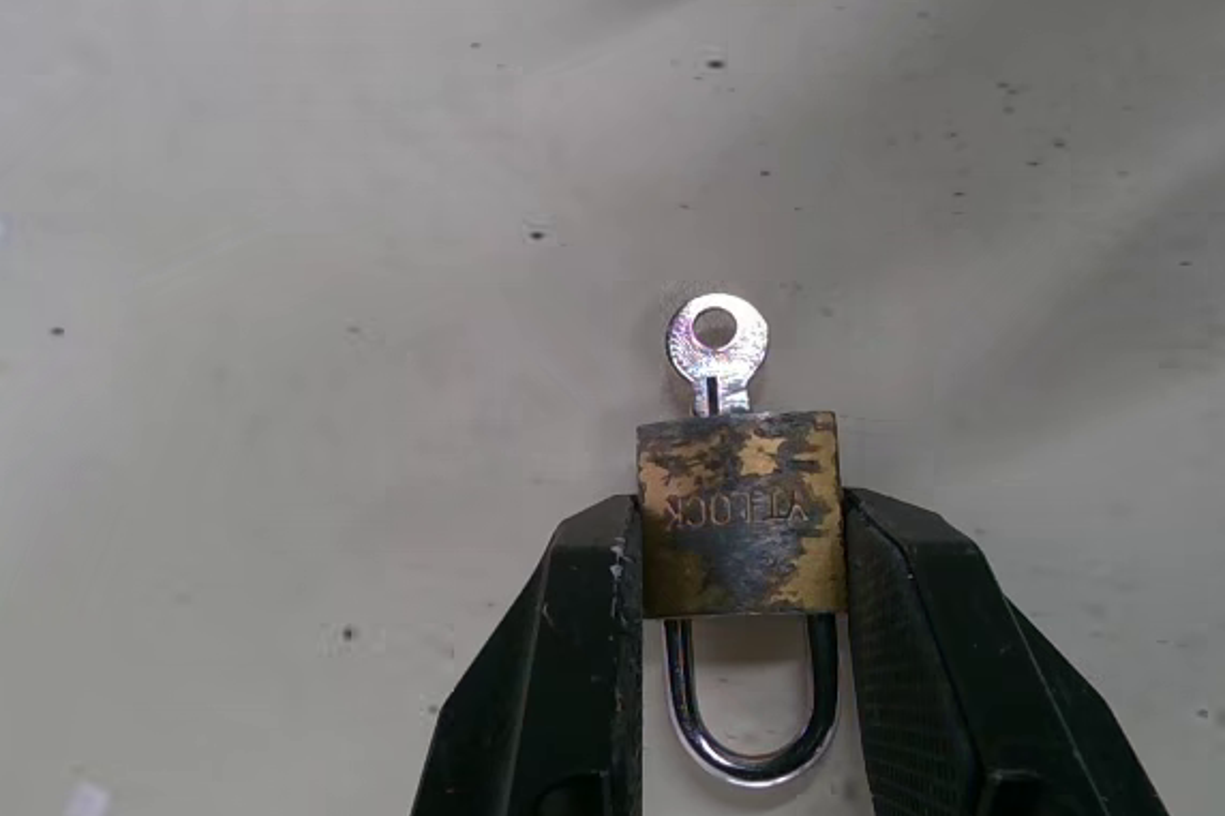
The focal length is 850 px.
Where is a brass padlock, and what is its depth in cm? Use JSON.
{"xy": [737, 515], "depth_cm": 9.4}
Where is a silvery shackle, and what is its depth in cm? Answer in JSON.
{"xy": [750, 705], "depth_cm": 9.7}
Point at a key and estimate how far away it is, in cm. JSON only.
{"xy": [716, 350], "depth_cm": 10.6}
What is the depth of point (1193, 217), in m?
0.102
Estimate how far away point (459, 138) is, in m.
0.119
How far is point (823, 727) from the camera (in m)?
0.092
